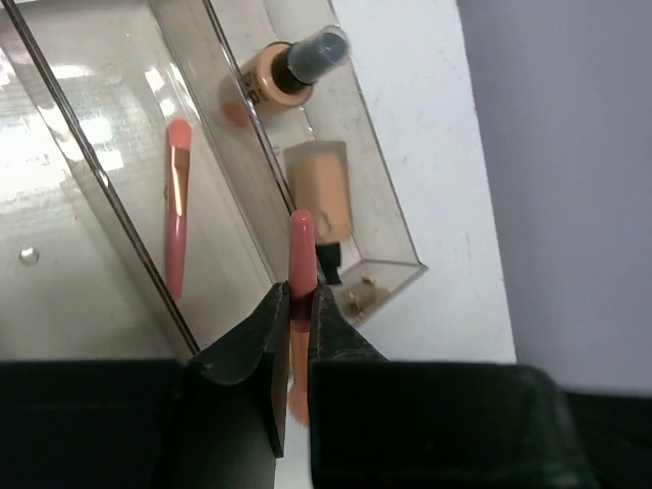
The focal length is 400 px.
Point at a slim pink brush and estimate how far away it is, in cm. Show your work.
Pixel: (179, 132)
Edge pixels: (178, 301), (179, 119)
Apparent size = √((179 − 178)² + (301 − 119)²) = 182 px
True size ≈ 10.9 cm
Distance = focal length × true size / apparent size = 400 × 10.9 / 182 = 24.0 cm
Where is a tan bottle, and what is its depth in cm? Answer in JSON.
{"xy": [279, 76], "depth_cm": 21.6}
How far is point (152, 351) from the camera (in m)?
0.238
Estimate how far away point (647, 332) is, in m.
0.418
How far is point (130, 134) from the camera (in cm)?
22.7
